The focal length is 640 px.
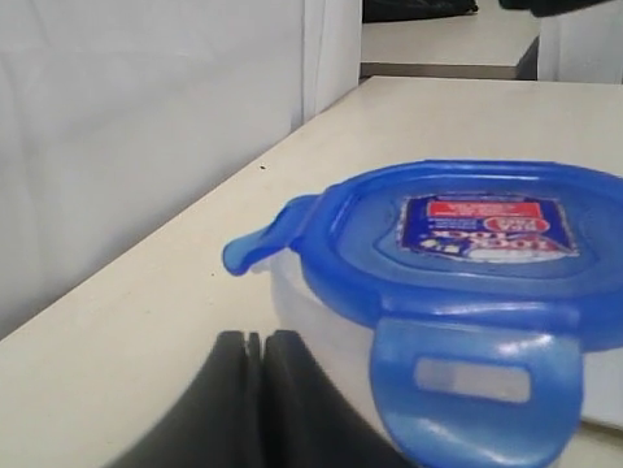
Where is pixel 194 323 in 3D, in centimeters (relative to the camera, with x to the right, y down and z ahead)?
(-8.4, 6.4, 45.2)

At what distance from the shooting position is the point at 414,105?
0.917m

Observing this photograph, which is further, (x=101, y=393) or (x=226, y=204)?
(x=226, y=204)

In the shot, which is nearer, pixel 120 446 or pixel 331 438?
pixel 331 438

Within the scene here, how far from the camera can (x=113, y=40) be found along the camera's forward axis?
20.36 inches

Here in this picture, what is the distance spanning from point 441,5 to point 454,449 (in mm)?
1668

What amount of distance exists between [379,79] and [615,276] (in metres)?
0.983

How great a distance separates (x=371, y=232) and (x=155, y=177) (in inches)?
18.93

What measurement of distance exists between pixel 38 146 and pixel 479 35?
1157 millimetres

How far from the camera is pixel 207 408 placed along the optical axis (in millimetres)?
84

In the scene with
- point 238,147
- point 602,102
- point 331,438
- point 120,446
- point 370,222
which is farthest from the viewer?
point 602,102

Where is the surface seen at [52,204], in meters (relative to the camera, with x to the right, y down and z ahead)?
(-0.198, -0.022, 0.479)

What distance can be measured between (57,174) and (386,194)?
37.7cm

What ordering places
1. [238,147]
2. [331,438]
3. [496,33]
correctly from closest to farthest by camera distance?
[331,438] → [238,147] → [496,33]

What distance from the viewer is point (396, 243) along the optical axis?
0.468 feet

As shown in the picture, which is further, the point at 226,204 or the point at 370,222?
the point at 226,204

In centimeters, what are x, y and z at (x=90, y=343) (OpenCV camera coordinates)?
(-15.3, 7.6, 43.5)

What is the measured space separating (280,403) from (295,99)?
2.683 ft

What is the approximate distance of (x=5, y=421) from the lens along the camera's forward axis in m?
0.369

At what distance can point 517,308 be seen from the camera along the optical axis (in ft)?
0.385

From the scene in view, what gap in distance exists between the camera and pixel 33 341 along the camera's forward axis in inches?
17.26

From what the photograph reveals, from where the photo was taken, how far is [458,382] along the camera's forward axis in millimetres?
111

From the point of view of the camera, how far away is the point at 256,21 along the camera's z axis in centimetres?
74.0
